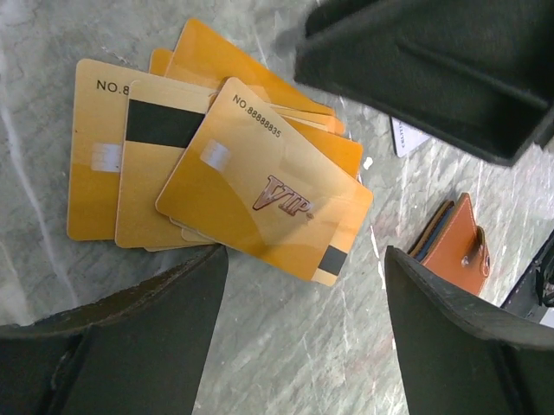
Operator: When the orange-gold VIP credit card @ x=255, y=190 is moved to the card holder @ x=449, y=250, does it go right or left in the photo?
Robot: right
Operator: Would 50 mm of travel straight ahead put the fingertips further forward than the orange-gold VIP credit card @ x=255, y=190?
Robot: yep
